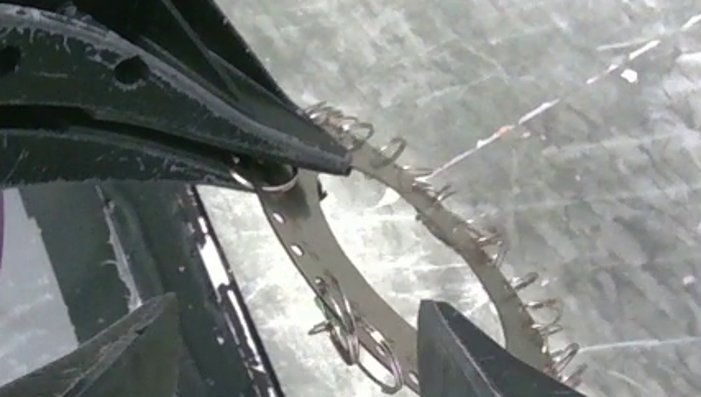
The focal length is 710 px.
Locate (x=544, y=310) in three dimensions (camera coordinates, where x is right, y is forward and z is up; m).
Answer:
(0.102, 0.376, -0.060)

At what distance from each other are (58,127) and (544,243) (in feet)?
0.914

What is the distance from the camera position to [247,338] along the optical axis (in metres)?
0.430

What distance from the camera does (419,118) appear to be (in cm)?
42.1

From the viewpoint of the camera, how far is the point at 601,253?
37.2 centimetres

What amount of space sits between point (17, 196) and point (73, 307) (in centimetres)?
10.0

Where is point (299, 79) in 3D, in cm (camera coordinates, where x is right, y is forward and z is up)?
(-3.3, 45.4, 7.5)

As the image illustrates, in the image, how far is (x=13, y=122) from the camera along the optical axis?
0.159 metres

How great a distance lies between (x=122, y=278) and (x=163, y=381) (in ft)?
1.151

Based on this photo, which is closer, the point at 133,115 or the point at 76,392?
the point at 76,392

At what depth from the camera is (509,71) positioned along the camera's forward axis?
408mm

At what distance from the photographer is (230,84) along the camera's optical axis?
0.209m

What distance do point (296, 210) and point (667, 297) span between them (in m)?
0.231

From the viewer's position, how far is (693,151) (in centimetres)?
36.7

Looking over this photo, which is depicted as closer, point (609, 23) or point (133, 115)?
point (133, 115)

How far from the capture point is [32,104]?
6.18 inches

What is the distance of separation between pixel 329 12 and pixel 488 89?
11.7 centimetres

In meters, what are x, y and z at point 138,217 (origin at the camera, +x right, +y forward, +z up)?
(-0.142, 0.472, -0.013)

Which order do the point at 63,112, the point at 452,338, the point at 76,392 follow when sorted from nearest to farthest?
the point at 76,392 < the point at 452,338 < the point at 63,112

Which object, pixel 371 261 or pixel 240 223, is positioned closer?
pixel 371 261

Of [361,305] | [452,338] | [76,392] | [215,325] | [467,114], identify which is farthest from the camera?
[215,325]

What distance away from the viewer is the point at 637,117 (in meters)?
0.380

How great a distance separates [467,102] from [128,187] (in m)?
0.232
